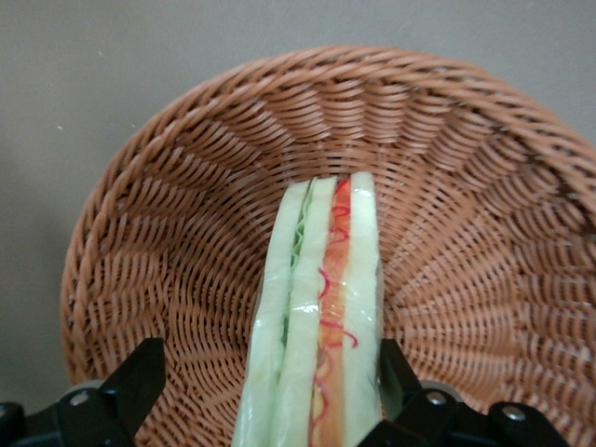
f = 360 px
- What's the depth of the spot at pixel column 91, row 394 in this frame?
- 106mm
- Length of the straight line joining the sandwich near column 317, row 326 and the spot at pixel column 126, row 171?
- 115mm
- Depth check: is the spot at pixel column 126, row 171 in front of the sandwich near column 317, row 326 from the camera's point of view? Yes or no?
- no
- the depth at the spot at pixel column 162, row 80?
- 216mm
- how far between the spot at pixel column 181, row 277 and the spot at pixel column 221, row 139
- 93mm
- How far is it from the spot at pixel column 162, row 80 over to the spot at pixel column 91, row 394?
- 178mm
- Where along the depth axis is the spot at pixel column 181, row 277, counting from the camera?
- 223mm
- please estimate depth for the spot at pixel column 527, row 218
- 185mm
